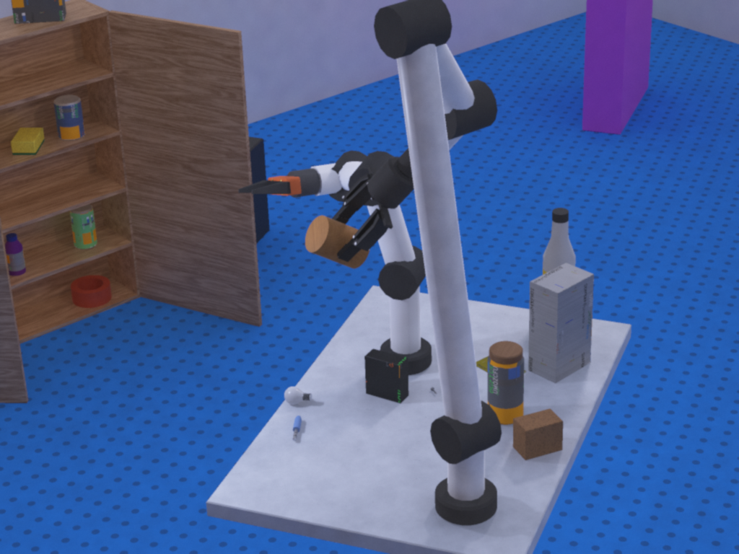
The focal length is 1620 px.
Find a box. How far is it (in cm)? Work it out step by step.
Position in the image: (538, 434)
Endpoints: (513, 440), (562, 427)
Size in the image = √((562 − 513)² + (440 − 427)²) = 51 px
True size ≈ 8.4 cm
Distance = focal length × true size / size in the image = 1620 × 8.4 / 51 = 266.8 cm
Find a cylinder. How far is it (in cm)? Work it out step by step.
Position in the image: (332, 240)
Endpoints: (330, 260), (344, 224)
Size in the image = √((344 − 330)² + (260 − 224)²) = 39 px
True size ≈ 6.1 cm
Distance = focal length × true size / size in the image = 1620 × 6.1 / 39 = 253.4 cm
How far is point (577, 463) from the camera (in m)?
3.96
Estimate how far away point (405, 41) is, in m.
2.22
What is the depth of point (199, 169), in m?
4.46
